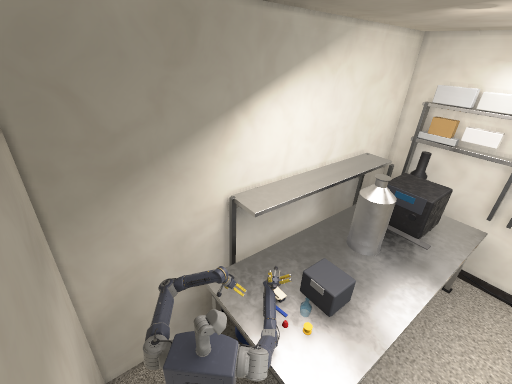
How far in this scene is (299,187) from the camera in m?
2.448

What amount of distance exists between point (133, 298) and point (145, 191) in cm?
91.3

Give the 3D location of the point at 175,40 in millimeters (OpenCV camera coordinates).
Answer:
(-465, -875, 1534)

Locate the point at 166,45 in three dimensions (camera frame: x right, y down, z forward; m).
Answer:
(-0.511, -0.836, 1.515)

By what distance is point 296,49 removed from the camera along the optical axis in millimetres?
2097

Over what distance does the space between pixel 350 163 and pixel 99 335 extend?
2876mm

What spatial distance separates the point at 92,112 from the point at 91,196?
1.622ft

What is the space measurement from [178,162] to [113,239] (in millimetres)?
674

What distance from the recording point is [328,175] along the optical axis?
8.925ft

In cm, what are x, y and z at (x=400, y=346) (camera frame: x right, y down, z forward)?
(145.2, 155.3, 266.8)

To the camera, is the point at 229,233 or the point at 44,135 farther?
the point at 229,233

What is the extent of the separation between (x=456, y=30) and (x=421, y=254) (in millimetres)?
2475

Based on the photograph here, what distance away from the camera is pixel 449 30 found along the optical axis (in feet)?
9.668

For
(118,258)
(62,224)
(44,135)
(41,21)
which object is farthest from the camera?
(118,258)

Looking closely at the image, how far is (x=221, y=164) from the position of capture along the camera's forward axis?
6.860ft

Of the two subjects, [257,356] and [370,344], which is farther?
[370,344]

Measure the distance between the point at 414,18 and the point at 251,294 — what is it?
8.565 feet

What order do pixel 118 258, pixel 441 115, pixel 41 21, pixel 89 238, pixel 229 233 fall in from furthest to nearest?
pixel 441 115, pixel 229 233, pixel 118 258, pixel 89 238, pixel 41 21

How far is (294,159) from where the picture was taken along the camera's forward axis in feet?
8.590

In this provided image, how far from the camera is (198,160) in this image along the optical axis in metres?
1.947

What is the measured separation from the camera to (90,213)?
1.624 metres

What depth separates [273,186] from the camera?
244.1 centimetres

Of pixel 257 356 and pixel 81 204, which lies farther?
pixel 81 204
